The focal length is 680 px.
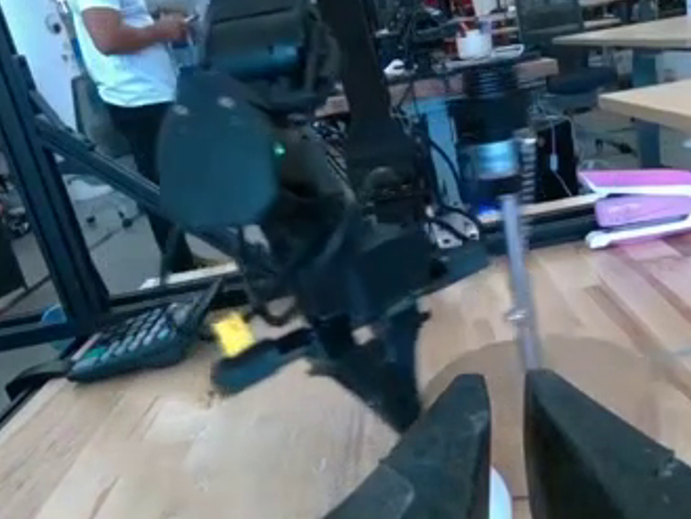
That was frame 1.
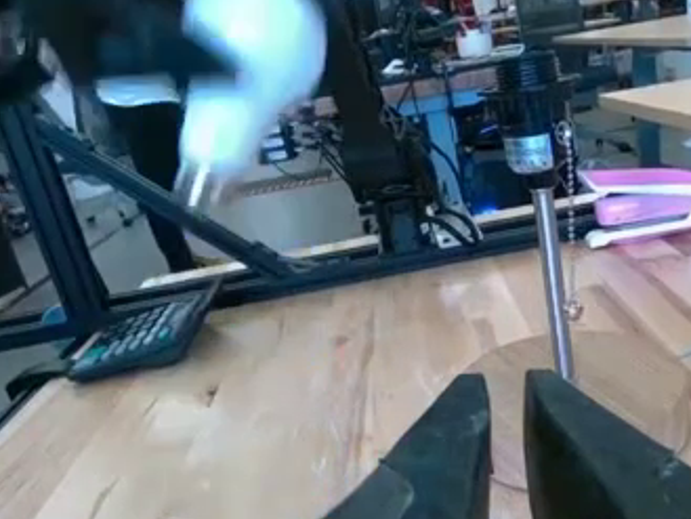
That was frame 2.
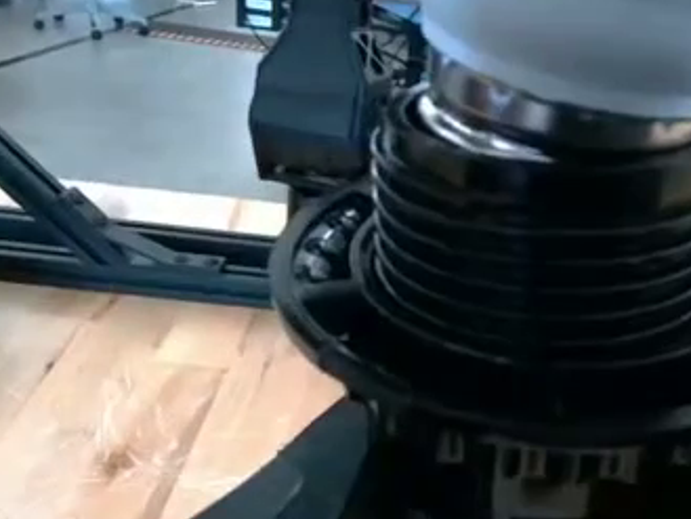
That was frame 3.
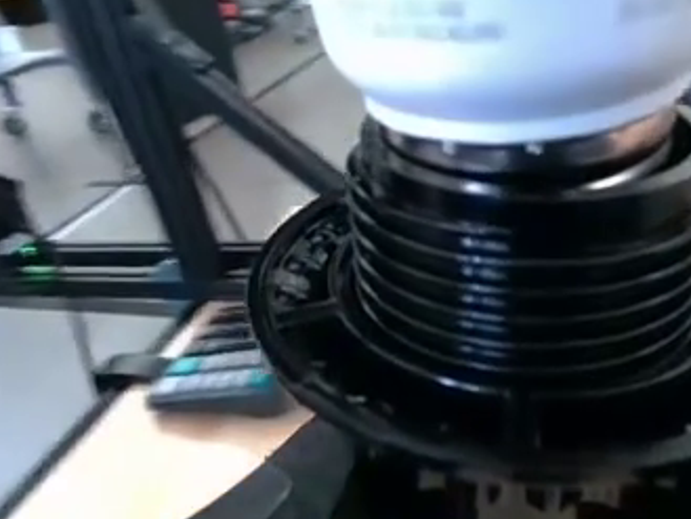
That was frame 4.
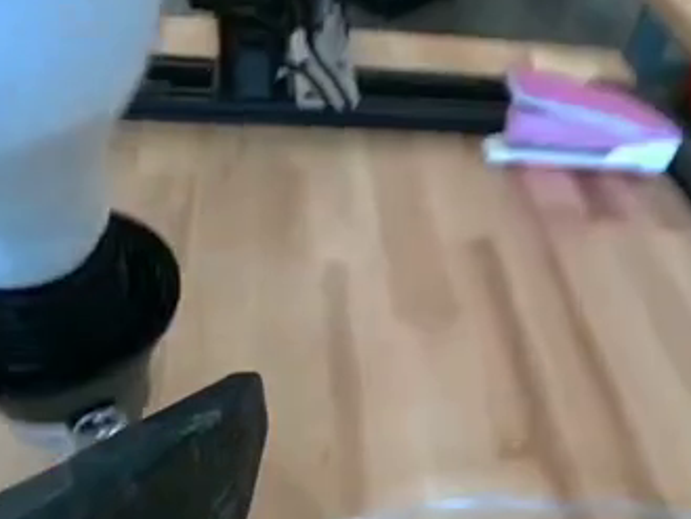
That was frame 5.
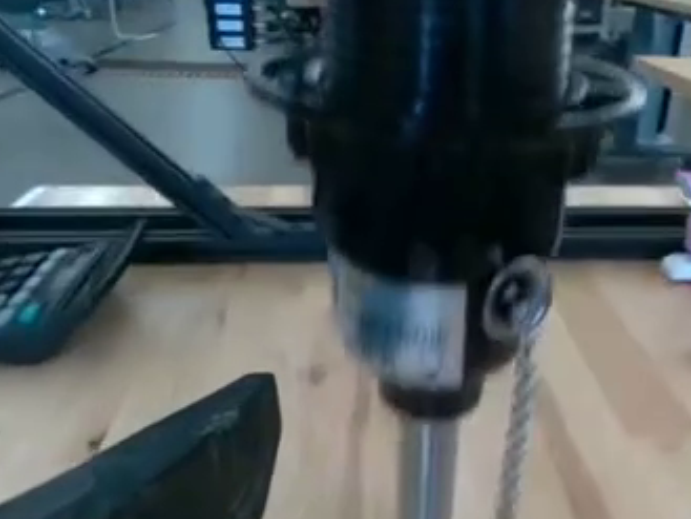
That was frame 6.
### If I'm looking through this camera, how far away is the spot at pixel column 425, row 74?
About 81 mm.

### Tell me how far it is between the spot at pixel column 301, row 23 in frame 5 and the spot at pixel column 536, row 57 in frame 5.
About 258 mm.

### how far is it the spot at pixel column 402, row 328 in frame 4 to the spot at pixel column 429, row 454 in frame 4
About 14 mm.

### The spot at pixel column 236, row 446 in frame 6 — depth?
About 88 mm.

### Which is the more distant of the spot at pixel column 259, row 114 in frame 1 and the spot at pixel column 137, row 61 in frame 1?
The spot at pixel column 137, row 61 in frame 1.

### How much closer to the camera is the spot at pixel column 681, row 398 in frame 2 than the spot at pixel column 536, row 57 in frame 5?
267 mm.

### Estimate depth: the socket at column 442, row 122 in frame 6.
About 82 mm.

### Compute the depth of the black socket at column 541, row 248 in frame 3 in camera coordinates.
About 64 mm.

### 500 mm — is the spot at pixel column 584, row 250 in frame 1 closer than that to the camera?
No.

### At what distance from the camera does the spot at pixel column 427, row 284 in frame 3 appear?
About 71 mm.

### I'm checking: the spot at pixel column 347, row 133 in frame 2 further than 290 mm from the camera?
Yes.

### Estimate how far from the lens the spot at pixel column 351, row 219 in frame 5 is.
About 492 mm.

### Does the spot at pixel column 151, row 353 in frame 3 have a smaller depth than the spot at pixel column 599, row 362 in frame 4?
No.

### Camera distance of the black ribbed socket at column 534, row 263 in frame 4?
About 61 mm.

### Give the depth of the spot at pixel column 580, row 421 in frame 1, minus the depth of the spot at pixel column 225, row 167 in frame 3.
-2526 mm.

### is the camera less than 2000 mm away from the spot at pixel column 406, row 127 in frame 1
Yes.

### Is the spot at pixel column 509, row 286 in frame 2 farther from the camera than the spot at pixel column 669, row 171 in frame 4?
Yes.

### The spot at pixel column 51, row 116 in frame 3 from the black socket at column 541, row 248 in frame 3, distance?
About 3219 mm.

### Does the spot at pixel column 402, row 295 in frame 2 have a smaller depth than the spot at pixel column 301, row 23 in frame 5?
No.

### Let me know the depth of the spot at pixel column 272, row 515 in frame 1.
About 394 mm.

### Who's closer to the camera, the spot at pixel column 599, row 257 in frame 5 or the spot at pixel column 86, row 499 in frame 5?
The spot at pixel column 86, row 499 in frame 5.

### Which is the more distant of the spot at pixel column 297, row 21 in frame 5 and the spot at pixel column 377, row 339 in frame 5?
The spot at pixel column 297, row 21 in frame 5.

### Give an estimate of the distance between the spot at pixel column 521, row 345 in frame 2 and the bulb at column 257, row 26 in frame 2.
About 338 mm.

